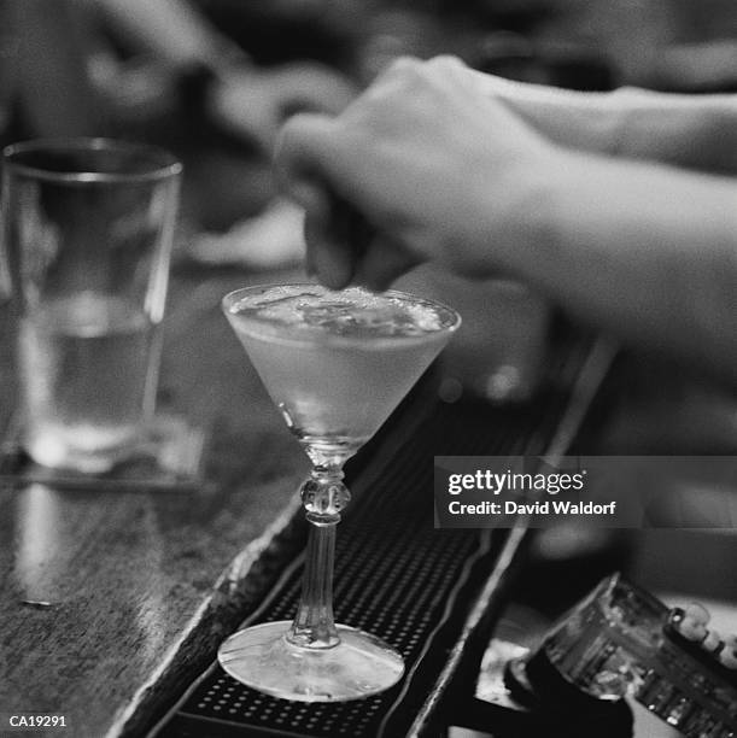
### What's the distance between the martini glass seen at (331, 422) and the martini glass stem seen at (319, 558)?
A) 57 millimeters B) 38 millimeters
A

### The martini glass base seen at (310, 666): how long?
A) 33 millimeters B) 154 millimeters C) 72 millimeters
C

### Work out how far the martini glass base seen at (310, 666) is from the camera's viewpoint.
A) 453 millimeters B) 1373 millimeters C) 260 millimeters D) 789 millimeters
D

### The martini glass seen at (331, 422) is how far from the camera?
A) 1612 millimeters B) 777 millimeters
B

